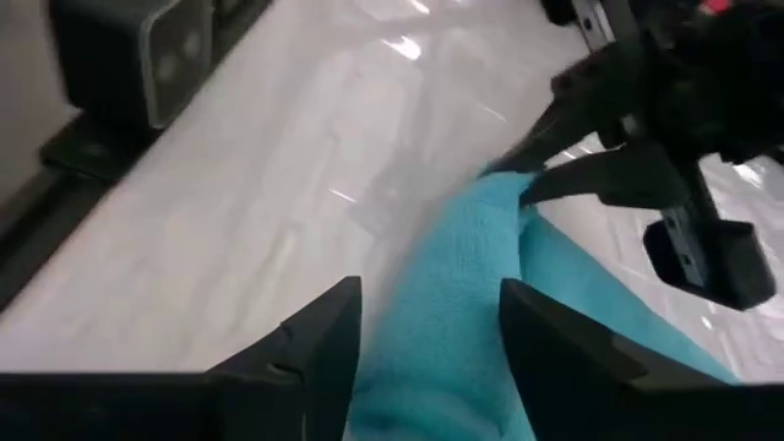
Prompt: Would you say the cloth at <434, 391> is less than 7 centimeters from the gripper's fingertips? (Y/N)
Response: Y.

